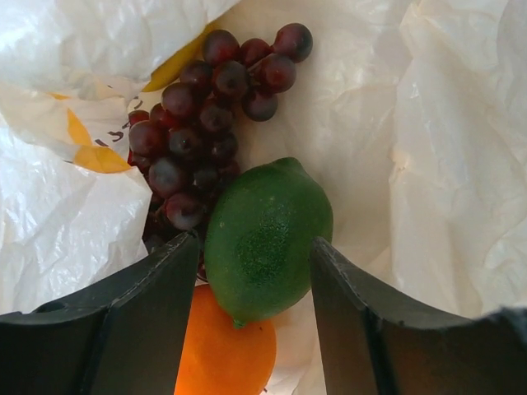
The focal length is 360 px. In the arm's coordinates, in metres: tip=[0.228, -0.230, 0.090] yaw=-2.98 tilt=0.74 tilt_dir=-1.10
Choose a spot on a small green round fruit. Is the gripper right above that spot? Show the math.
Small green round fruit: at (267, 234)
Going straight down, the gripper lands at: (267, 228)
Offset right in the picture ≈ -0.001 m
Offset up in the picture ≈ -0.004 m
Picture right, in the arm's axes = (cos(yaw), sin(yaw)) = (cos(-2.98), sin(-2.98)) = (-0.987, -0.161)
Picture up, in the arm's axes = (-sin(yaw), cos(yaw)) = (0.161, -0.987)
Move = offset right × picture right + offset up × picture up = -0.001 × (-0.987, -0.161) + (-0.004) × (0.161, -0.987) = (0.000, 0.004) m
Goal = tip + move = (0.228, -0.230) + (0.000, 0.004) = (0.228, -0.226) m
Distance to move = √(0.000² + 0.004²) = 0.004 m
Lined up (within 0.02 m)? 0.004 < 0.02, so yes
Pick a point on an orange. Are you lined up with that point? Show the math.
Orange: at (226, 354)
Going straight down, the gripper lands at: (267, 228)
Offset right in the picture ≈ -0.023 m
Offset up in the picture ≈ -0.071 m
Picture right, in the arm's axes = (cos(yaw), sin(yaw)) = (cos(-2.98), sin(-2.98)) = (-0.987, -0.161)
Picture up, in the arm's axes = (-sin(yaw), cos(yaw)) = (0.161, -0.987)
Move = offset right × picture right + offset up × picture up = -0.023 × (-0.987, -0.161) + (-0.071) × (0.161, -0.987) = (0.011, 0.074) m
Goal = tip + move = (0.228, -0.230) + (0.011, 0.074) = (0.239, -0.156) m
Distance to move = √(0.011² + 0.074²) = 0.075 m
Lined up (within 0.02 m)? 0.075 ≥ 0.02, so no
